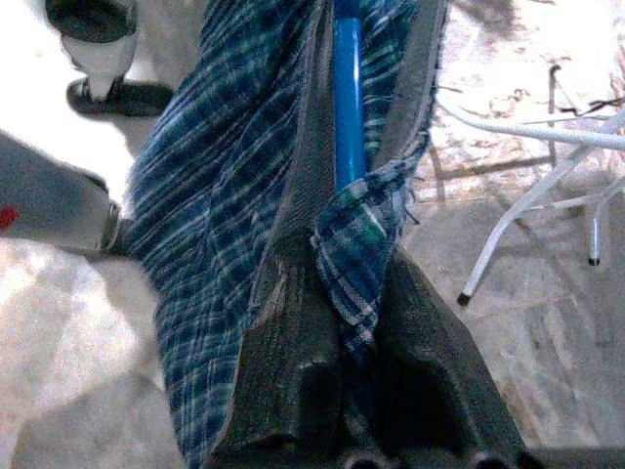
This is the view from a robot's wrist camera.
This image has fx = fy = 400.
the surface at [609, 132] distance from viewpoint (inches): 27
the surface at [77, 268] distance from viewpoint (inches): 28
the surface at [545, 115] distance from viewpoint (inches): 44
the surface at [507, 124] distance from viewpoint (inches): 32
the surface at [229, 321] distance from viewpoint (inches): 5
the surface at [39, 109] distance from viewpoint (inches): 28
